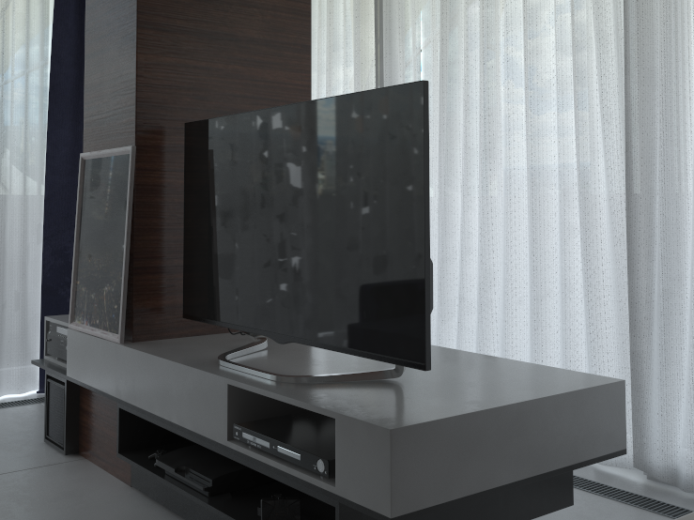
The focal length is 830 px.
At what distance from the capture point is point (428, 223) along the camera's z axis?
2023 millimetres

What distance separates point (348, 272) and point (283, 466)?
1.71 ft

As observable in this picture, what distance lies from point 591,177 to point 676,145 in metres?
0.38

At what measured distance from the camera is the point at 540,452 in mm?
2161

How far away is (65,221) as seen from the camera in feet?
14.7

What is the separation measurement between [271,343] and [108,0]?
4.79 feet

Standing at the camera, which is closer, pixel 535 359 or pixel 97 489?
pixel 97 489

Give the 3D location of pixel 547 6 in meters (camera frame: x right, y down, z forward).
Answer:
(0.83, -1.05, 3.37)

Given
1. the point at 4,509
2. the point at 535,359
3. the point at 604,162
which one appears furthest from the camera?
the point at 535,359

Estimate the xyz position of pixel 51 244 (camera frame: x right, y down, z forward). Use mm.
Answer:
(-1597, -82, 4436)

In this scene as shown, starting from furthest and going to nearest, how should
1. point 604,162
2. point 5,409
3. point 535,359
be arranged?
point 5,409 > point 535,359 > point 604,162

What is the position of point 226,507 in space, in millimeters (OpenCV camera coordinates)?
(-344, 698, 2443)

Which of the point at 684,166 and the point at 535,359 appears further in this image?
the point at 535,359

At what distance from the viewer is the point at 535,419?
215cm

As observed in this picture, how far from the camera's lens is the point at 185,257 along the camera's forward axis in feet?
9.74

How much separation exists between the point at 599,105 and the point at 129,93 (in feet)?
5.89

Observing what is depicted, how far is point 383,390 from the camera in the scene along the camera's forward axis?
7.28 ft

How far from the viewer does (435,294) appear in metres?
3.94

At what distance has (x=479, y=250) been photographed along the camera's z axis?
3.64 metres

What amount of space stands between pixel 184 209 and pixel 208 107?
0.43 m

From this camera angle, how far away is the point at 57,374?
3.41 meters

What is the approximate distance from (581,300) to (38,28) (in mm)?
3115
